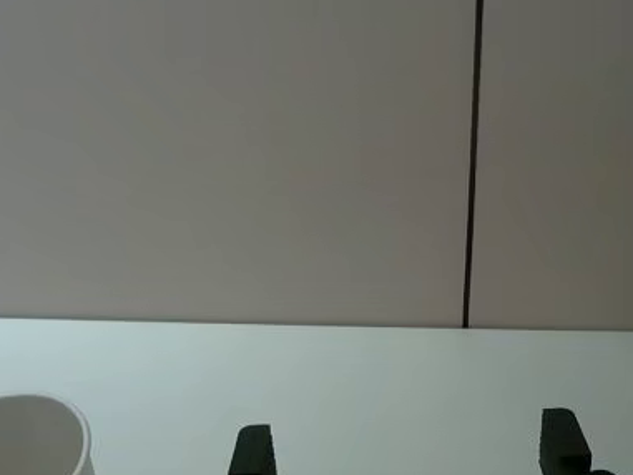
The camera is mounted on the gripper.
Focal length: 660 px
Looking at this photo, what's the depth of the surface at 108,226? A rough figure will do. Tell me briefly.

Approximately 0.58 m.

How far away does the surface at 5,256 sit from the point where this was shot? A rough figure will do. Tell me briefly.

0.61 m or so.

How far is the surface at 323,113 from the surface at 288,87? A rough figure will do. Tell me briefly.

Just about 0.03 m.

